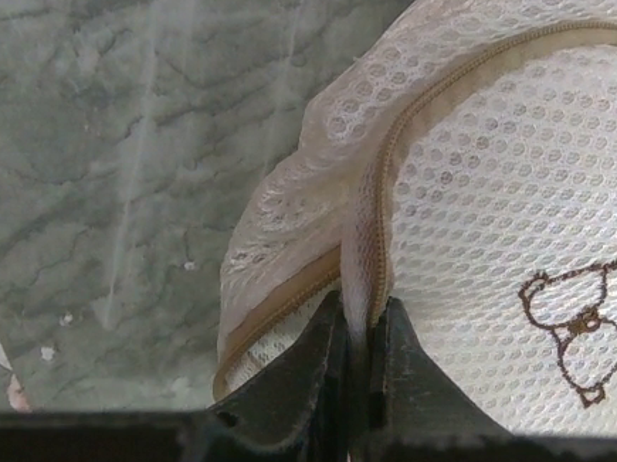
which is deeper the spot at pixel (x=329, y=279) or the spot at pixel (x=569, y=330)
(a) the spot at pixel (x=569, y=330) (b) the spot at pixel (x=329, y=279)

(a)

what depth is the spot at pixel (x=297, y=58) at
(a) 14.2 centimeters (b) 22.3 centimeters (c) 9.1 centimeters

(a)

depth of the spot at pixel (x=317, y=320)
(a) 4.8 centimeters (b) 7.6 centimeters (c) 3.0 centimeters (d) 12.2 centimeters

(d)

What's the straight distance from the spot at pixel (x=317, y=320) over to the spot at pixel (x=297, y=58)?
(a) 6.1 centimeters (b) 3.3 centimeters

(a)

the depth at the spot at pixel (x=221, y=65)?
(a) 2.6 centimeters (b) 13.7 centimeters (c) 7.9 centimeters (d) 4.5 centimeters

(b)

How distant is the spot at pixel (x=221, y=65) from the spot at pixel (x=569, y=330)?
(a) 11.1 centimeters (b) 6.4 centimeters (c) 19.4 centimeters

(a)

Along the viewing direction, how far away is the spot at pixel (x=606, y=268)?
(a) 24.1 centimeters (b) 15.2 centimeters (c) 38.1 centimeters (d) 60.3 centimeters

(b)

